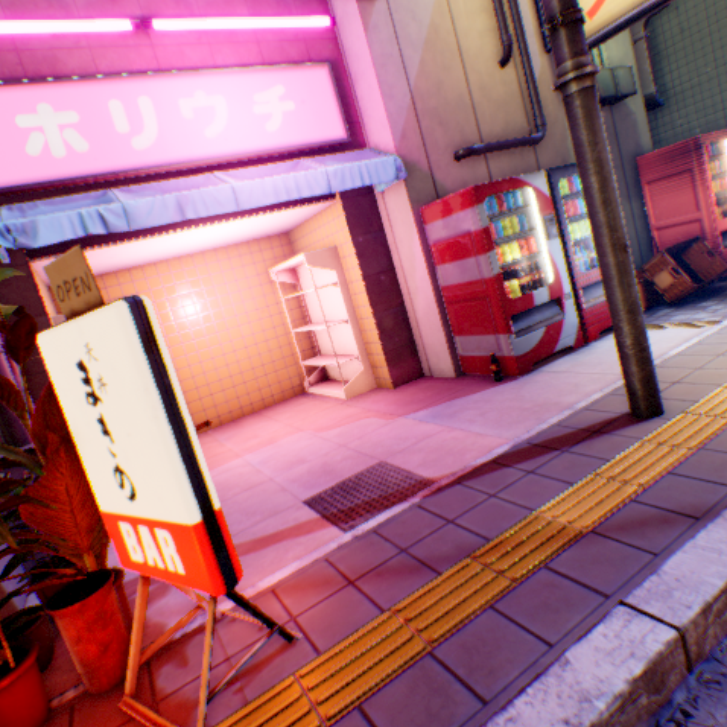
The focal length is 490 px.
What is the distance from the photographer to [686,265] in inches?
283

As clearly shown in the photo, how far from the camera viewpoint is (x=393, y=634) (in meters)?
2.18

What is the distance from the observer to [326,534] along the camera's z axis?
3.19m

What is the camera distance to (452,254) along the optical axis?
18.0 ft

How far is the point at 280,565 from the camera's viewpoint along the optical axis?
9.78 ft

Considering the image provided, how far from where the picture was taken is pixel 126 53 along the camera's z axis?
4650 millimetres

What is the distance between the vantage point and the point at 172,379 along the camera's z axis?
1.82m

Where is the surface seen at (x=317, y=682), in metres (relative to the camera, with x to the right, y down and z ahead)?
(-0.19, 1.29, 2.02)

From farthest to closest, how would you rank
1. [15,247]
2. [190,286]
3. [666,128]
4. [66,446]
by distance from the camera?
[666,128], [190,286], [15,247], [66,446]

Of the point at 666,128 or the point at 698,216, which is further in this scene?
the point at 666,128

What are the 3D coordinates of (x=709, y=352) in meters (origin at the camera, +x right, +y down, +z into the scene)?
(3.11, -0.11, 4.50)

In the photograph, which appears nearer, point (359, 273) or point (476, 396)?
point (476, 396)

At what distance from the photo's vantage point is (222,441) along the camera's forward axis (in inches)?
244

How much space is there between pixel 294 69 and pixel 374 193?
5.57ft

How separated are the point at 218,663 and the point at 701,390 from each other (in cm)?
373

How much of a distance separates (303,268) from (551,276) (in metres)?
3.54

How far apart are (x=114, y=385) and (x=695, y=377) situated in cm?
422

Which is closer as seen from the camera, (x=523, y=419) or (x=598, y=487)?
(x=598, y=487)

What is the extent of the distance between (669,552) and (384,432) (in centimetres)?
285

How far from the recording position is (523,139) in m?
6.28

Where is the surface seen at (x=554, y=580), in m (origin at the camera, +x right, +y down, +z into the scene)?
(0.85, 0.96, 2.24)

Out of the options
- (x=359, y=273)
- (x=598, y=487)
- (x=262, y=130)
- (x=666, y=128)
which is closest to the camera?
(x=598, y=487)

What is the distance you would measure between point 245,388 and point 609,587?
5.93 meters
